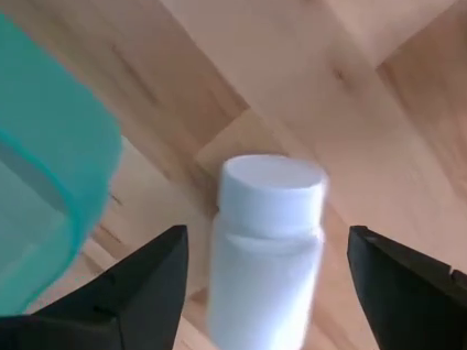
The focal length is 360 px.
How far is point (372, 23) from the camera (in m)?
0.127
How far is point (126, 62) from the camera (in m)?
0.130
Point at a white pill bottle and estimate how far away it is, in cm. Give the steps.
Position in the image: (265, 259)
Opposite edges: (210, 252), (319, 268)
Size in pixels = √((319 − 210)² + (268 − 252)²) = 110 px
True size ≈ 3.9 cm
Distance = focal length × true size / size in pixels = 360 × 3.9 / 110 = 12.8 cm
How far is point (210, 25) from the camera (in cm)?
12.7
